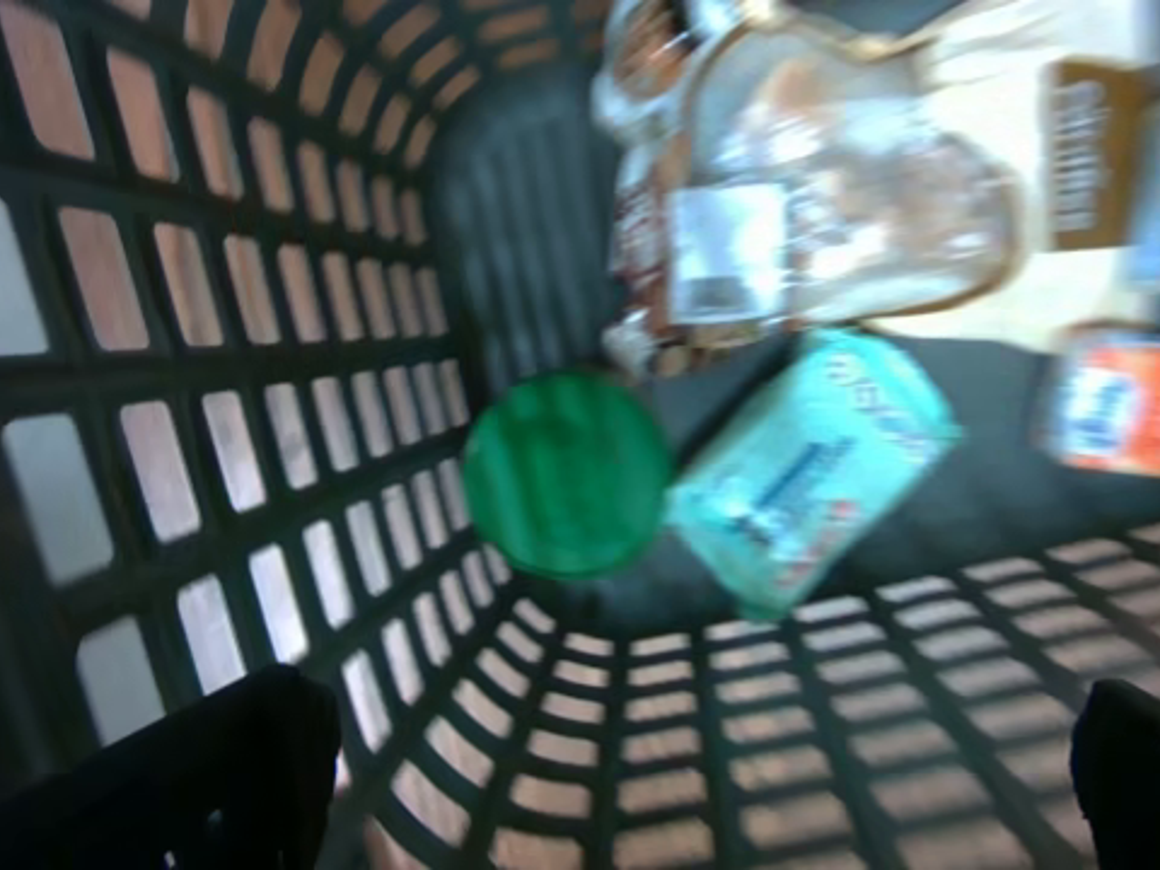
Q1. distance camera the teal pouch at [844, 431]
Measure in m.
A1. Approximately 0.306 m.

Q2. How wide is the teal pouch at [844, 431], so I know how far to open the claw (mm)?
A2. Approximately 70 mm.

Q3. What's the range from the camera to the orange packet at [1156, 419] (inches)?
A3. Approximately 12.2 in.

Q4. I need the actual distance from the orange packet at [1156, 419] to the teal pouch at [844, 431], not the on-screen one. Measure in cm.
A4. Approximately 12.5 cm.

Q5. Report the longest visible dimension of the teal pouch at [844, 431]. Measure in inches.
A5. Approximately 4.5 in.

